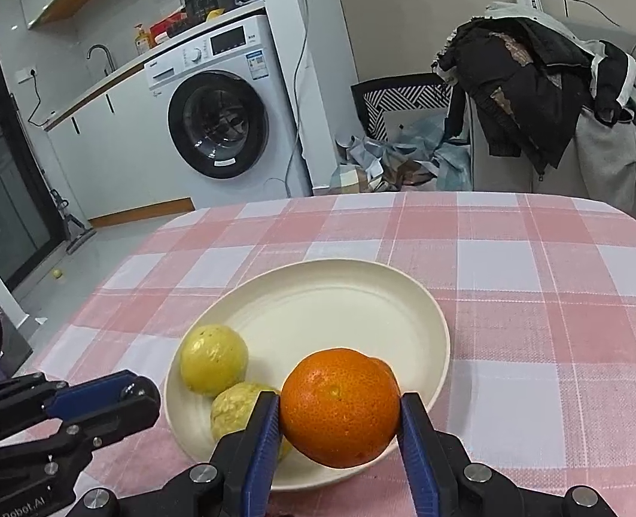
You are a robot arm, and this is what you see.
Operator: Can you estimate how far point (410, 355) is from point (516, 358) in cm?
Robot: 7.2 centimetres
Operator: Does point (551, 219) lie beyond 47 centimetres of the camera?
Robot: no
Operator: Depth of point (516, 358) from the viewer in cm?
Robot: 20.8 centimetres
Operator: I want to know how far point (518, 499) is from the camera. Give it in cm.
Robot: 5.2 centimetres
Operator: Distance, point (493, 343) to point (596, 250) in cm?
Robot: 16.6 centimetres
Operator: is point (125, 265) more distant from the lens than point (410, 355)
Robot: yes
